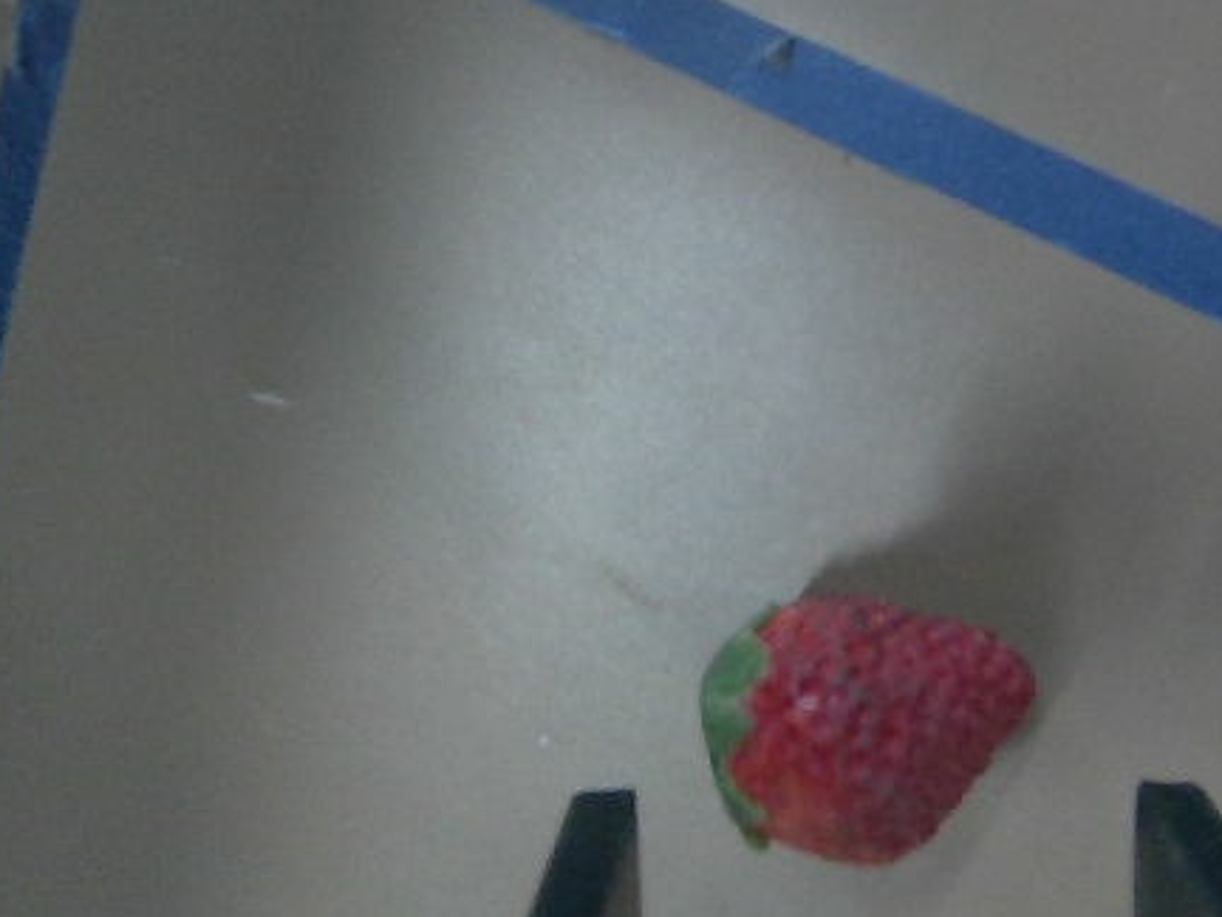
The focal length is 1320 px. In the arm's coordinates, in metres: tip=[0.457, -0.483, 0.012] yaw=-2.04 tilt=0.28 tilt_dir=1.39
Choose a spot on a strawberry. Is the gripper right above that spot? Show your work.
Strawberry: at (858, 711)
Going straight down, the gripper lands at: (885, 856)
Error right in the image ~ -0.001 m
Error up in the image ~ 0.023 m
Image right, in the arm's axes = (cos(yaw), sin(yaw)) = (cos(-2.04), sin(-2.04)) = (-0.452, -0.892)
Image up, in the arm's axes = (-sin(yaw), cos(yaw)) = (0.892, -0.452)
Move = error right * image right + error up * image up = -0.001 * (-0.452, -0.892) + 0.023 * (0.892, -0.452) = (0.021, -0.010) m
Target = tip + move = (0.457, -0.483) + (0.021, -0.010) = (0.478, -0.493) m
Length of the move = sqrt(0.021**2 + (-0.010)**2) = 0.023 m
Lined up (within 0.02 m)? 0.023 >= 0.02, so no
